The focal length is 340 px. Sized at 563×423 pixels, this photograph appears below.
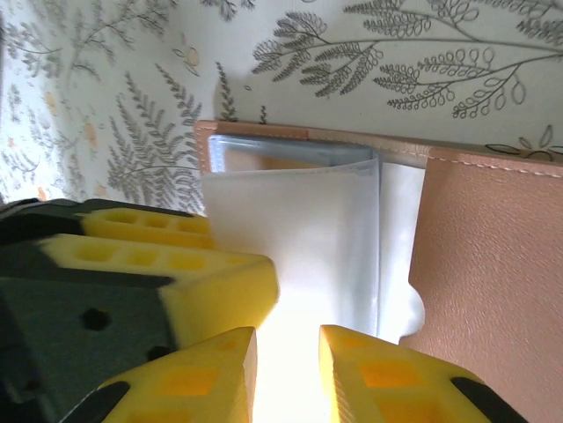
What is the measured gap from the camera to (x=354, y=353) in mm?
73

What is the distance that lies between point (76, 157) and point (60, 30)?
0.290 ft

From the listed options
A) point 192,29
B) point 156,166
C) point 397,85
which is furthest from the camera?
point 156,166

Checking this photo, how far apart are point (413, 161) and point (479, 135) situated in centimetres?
1.8

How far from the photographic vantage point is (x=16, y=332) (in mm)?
78

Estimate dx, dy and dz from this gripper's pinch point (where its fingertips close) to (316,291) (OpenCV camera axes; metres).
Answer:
(0.009, -0.010, 0.017)

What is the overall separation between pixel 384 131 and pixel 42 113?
11.33 inches

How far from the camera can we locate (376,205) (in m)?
0.11

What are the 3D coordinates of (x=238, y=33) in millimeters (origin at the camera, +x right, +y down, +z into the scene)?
(-17, -66, 127)

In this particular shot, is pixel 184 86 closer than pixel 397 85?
No

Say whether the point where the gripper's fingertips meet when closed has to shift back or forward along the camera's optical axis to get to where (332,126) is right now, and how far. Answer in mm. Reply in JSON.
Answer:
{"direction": "forward", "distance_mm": 23}

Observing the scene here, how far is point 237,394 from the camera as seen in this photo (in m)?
0.06

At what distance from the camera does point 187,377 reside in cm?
6.7

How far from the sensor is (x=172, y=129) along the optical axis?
0.17 metres

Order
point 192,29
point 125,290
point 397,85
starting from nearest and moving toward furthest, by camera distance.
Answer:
1. point 125,290
2. point 397,85
3. point 192,29

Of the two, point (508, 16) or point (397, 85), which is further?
point (397, 85)

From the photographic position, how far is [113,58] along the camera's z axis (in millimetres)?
184

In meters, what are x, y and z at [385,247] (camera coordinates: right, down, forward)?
(0.032, 0.011, 0.110)

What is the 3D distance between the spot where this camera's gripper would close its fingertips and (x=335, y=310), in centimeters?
2.5

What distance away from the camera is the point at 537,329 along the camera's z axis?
8.8 centimetres

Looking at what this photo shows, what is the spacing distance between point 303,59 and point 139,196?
0.490 ft

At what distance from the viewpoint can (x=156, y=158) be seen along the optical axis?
19.1cm

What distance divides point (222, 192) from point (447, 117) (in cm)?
6.8

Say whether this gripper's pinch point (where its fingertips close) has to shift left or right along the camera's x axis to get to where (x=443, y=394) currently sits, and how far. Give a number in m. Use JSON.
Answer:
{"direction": "right", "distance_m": 0.026}

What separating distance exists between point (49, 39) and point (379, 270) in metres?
0.25

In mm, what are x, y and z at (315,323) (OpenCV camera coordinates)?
(11, 39, 118)
